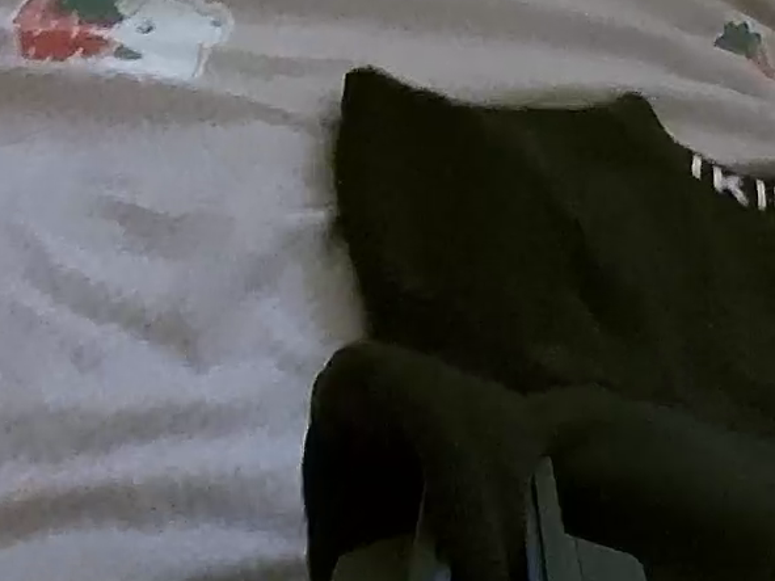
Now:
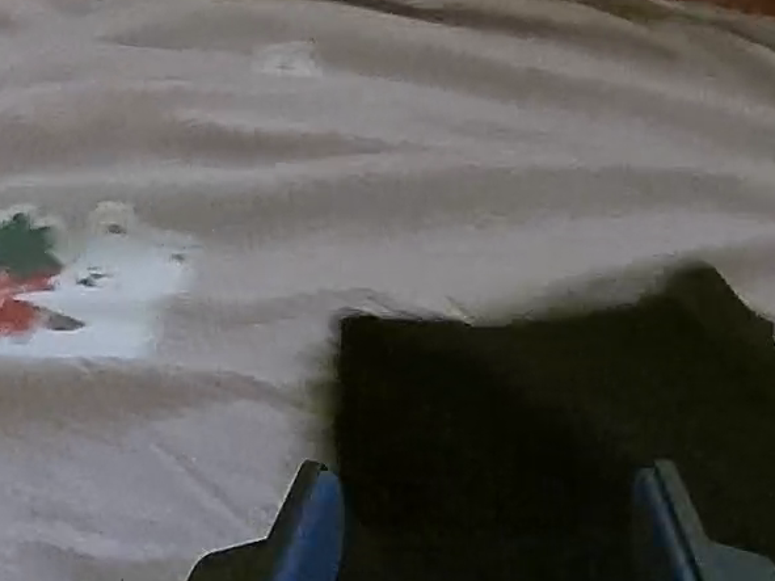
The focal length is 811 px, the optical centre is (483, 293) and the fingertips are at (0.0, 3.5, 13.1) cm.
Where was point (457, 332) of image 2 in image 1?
[437, 100]
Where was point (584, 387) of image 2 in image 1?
[535, 155]
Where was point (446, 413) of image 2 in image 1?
[427, 147]
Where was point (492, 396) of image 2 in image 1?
[463, 141]
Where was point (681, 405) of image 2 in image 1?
[609, 186]
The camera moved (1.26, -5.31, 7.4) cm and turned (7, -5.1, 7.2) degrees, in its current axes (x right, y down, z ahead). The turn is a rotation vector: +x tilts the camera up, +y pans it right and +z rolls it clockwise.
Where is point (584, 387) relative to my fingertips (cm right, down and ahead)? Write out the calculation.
Match in image 1: (535, 155)
Lens distortion: small
Corrected for the turn = (535, 155) rotated by (-7, 5.1, -7.2) degrees = (595, 245)
Shift in y = 245 − 387 = -142 px
Pixels from centre = 245 − 293 = -48 px
Depth = (focal length × move down − pixels from centre × move ahead) / shift = (811 × (-5.31) − (-48) × 7.4) / (-142) = (-4306.41 − (-355.2)) / (-142) = -3951.21 / (-142) = 27.8 cm
Right of the camera = (x − centre x) × depth / focal length = (584 − 483) × 27.8 / 811 = 3.5 cm
Down from the camera = (y − centre y) × depth / focal length = (387 − 293) × 27.8 / 811 = 3.2 cm
From the fingertips = (right, down, depth) − fingertips = (3.5, 3.2, 27.8) − (0.0, 3.5, 13.1) = (3.5, -0.3, 14.7) cm
Between the fingers? no
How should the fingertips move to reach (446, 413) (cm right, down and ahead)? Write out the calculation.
Match in image 1: (427, 147)
Lens distortion: small
Corrected for the turn = (427, 147) rotated by (-7, 5.1, -7.2) degrees = (488, 251)
Shift in y = 251 − 413 = -162 px
Pixels from centre = 251 − 293 = -42 px
Depth = (focal length × move down − pixels from centre × move ahead) / shift = (811 × (-5.31) − (-42) × 7.4) / (-162) = (-4306.41 − (-310.8)) / (-162) = -3995.61 / (-162) = 24.7 cm
Right of the camera = (x − centre x) × depth / focal length = (446 − 483) × 24.7 / 811 = -1.1 cm
Down from the camera = (y − centre y) × depth / focal length = (413 − 293) × 24.7 / 811 = 3.7 cm
From the fingertips = (right, down, depth) − fingertips = (-1.1, 3.7, 24.7) − (0.0, 3.5, 13.1) = (-1.1, 0.2, 11.6) cm
Between the fingers? no
